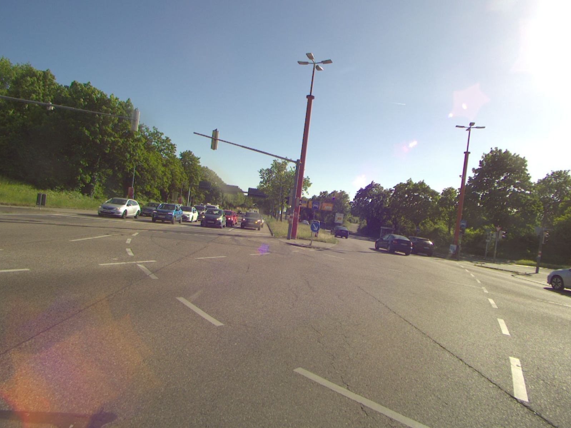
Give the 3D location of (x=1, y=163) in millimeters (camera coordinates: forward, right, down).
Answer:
(34763, -26961, -4630)

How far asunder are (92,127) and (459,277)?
122 ft

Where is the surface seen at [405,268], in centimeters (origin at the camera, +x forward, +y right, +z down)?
(1577, 548, 240)

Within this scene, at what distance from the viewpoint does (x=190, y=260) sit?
995 cm

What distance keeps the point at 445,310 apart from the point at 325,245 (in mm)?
17048

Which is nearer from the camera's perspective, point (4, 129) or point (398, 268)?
point (398, 268)

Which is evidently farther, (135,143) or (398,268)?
(135,143)

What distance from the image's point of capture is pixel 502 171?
148ft

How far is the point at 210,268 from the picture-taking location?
9027 mm

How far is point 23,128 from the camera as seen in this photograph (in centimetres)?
3615

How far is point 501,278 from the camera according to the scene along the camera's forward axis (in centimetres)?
1806

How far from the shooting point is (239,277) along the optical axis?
8.27 metres

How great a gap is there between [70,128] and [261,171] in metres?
29.2

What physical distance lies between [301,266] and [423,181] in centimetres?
5842

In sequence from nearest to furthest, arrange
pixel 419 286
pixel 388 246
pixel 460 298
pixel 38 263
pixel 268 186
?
pixel 38 263 → pixel 460 298 → pixel 419 286 → pixel 388 246 → pixel 268 186

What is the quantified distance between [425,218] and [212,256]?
59811 millimetres

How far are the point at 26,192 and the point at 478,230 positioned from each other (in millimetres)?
52373

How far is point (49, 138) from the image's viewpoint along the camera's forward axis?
37.8m

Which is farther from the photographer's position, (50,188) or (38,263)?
(50,188)

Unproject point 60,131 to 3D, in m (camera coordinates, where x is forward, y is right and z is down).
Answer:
(38.34, -23.68, -8.40)

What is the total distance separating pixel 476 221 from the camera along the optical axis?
4602 centimetres

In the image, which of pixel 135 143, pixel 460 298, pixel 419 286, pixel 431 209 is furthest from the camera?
pixel 431 209

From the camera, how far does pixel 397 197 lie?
211 ft
